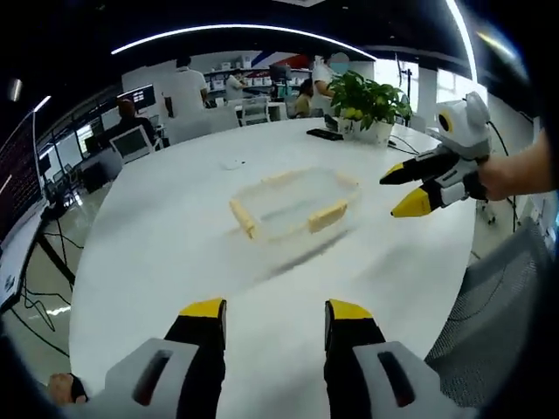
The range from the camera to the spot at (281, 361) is 142 millimetres.
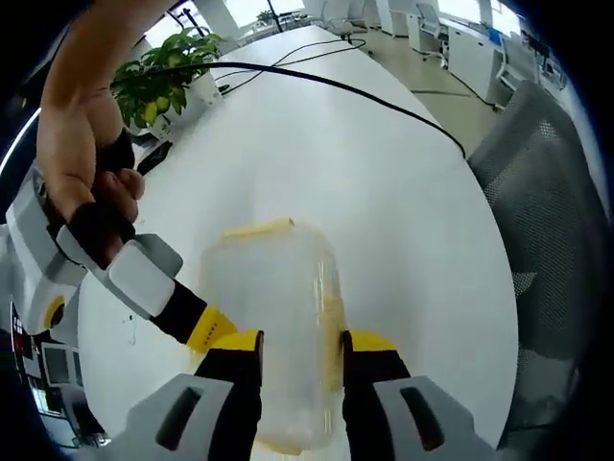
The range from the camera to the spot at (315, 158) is 266 millimetres.
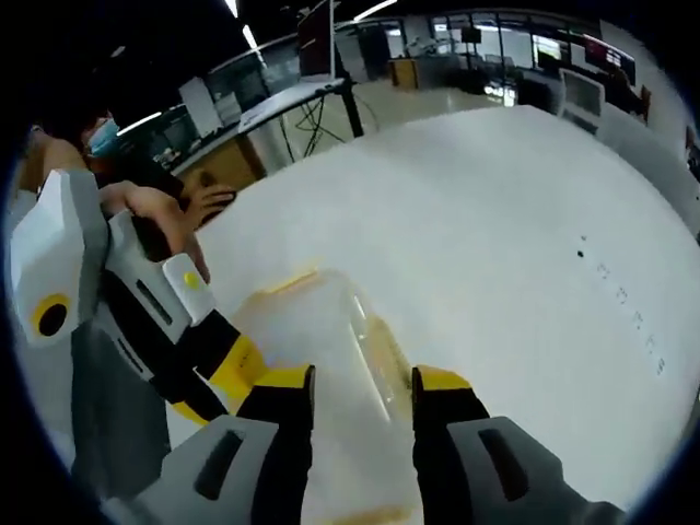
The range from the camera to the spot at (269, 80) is 3277 millimetres.
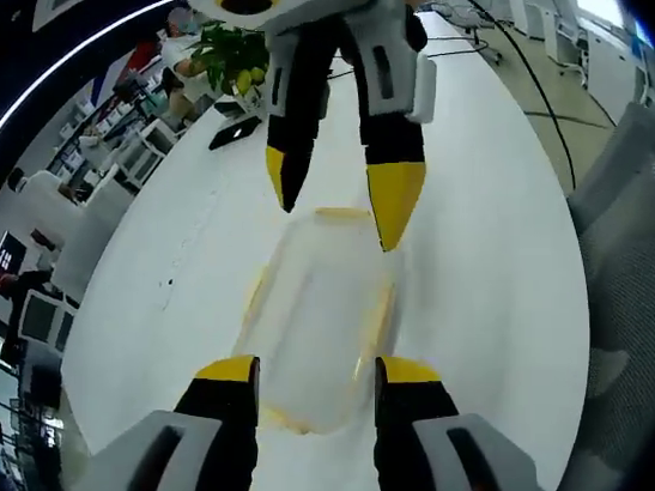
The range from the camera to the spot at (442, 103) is 380 millimetres.
